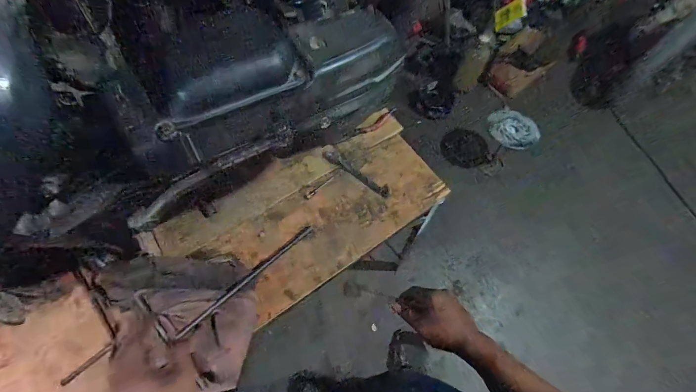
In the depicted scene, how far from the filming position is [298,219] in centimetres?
64.7

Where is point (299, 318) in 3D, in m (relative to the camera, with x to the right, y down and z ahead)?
(-0.085, 0.215, 0.561)

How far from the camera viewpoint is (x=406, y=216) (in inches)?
25.32

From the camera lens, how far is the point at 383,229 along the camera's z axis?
632mm

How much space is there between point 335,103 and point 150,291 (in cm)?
44.6

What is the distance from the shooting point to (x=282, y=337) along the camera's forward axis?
0.544 meters

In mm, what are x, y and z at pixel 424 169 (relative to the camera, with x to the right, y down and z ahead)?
(167, -57, 692)

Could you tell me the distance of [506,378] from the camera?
394mm

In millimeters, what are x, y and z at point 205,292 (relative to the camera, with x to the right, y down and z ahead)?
(-250, 169, 561)

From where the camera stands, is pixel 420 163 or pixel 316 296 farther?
pixel 420 163

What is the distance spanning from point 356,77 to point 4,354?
72.3 cm

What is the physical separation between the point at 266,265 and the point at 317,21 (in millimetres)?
418

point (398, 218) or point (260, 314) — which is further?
point (398, 218)

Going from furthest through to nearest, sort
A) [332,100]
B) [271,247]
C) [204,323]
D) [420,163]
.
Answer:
[420,163] → [271,247] → [204,323] → [332,100]

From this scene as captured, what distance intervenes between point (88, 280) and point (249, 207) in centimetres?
30.3

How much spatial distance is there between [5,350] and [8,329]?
32 mm

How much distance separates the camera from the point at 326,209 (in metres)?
0.657

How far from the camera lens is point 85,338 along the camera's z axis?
548mm

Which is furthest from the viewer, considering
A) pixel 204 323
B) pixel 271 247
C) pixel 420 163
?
pixel 420 163

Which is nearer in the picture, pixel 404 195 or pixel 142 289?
pixel 142 289

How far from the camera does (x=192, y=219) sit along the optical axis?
2.029ft

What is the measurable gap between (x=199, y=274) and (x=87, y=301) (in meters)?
0.201

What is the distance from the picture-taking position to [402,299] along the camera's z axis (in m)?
0.517
